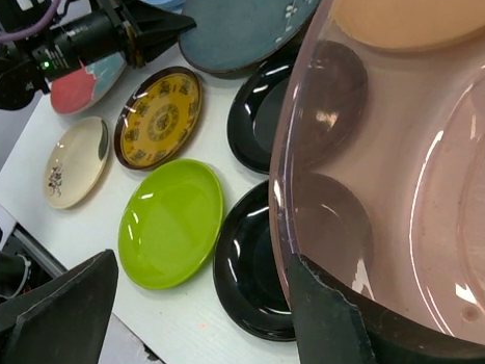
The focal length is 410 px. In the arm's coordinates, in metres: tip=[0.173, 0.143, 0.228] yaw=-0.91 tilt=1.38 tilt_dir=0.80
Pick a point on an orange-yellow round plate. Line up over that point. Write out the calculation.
Orange-yellow round plate: at (158, 119)
Going straight down, the gripper lands at: (370, 336)
Gap right in the image ≈ -0.234 m
Gap up in the image ≈ 0.301 m
Image right, in the arm's axes = (cos(yaw), sin(yaw)) = (cos(-0.91), sin(-0.91)) = (0.614, -0.790)
Image up, in the arm's axes = (-sin(yaw), cos(yaw)) = (0.790, 0.614)
Move = gap right × image right + gap up × image up = -0.234 × (0.614, -0.790) + 0.301 × (0.790, 0.614) = (0.094, 0.370) m
New position = tip + move = (0.173, 0.143) + (0.094, 0.370) = (0.267, 0.513) m
Distance to move = √(0.094² + 0.370²) = 0.382 m
Lined up to begin with (within 0.02 m)? 0.382 ≥ 0.02, so no
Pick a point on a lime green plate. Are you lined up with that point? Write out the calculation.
Lime green plate: at (173, 212)
Going straight down, the gripper lands at: (370, 336)
Gap right in the image ≈ -0.197 m
Gap up in the image ≈ 0.153 m
Image right, in the arm's axes = (cos(yaw), sin(yaw)) = (cos(-0.91), sin(-0.91)) = (0.614, -0.790)
Image up, in the arm's axes = (-sin(yaw), cos(yaw)) = (0.790, 0.614)
Move = gap right × image right + gap up × image up = -0.197 × (0.614, -0.790) + 0.153 × (0.790, 0.614) = (0.000, 0.250) m
New position = tip + move = (0.173, 0.143) + (0.000, 0.250) = (0.173, 0.393) m
Distance to move = √(0.000² + 0.250²) = 0.250 m
Lined up (within 0.02 m)? 0.250 ≥ 0.02, so no
